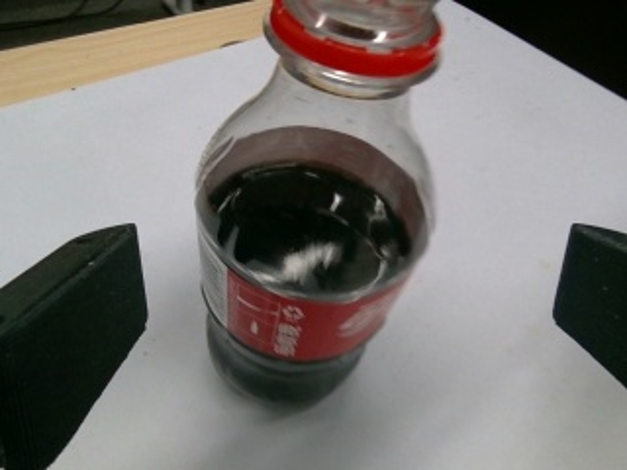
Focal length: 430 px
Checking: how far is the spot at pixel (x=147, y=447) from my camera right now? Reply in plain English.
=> The spot at pixel (x=147, y=447) sits 0.158 metres from the camera.
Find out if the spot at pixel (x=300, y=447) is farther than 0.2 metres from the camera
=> No.
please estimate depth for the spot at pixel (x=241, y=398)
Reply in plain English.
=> The scene depth at the spot at pixel (x=241, y=398) is 0.174 metres.
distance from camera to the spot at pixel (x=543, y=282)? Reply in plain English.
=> From the viewpoint of this photo, the spot at pixel (x=543, y=282) is 0.234 metres away.
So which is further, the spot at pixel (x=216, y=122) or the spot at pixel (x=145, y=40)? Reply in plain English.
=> Of the spot at pixel (x=216, y=122) and the spot at pixel (x=145, y=40), the one with the larger depth is the spot at pixel (x=145, y=40).
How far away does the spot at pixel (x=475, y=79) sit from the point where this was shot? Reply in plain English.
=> The range from the camera to the spot at pixel (x=475, y=79) is 0.362 metres.
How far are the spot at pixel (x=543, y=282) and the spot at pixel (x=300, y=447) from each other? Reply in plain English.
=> distance from the spot at pixel (x=543, y=282) to the spot at pixel (x=300, y=447) is roughly 0.160 metres
